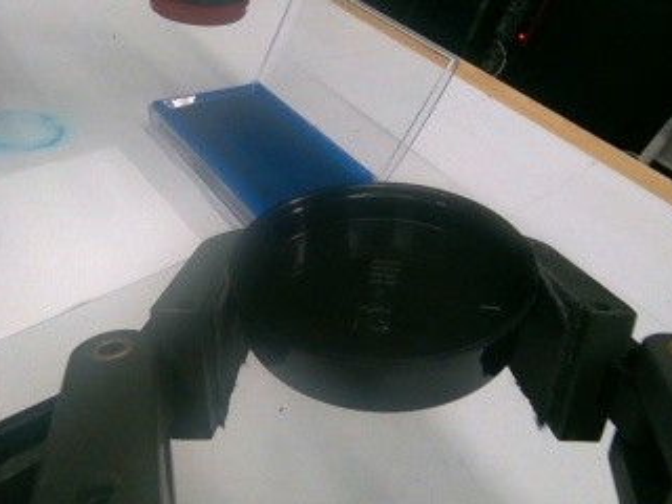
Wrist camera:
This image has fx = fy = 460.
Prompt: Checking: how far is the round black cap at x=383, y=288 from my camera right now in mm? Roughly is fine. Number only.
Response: 111

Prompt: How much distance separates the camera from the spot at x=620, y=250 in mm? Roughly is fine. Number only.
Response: 313

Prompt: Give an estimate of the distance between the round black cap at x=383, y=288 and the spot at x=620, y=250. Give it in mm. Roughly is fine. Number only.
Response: 273

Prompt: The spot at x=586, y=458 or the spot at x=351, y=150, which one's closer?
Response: spot at x=586, y=458

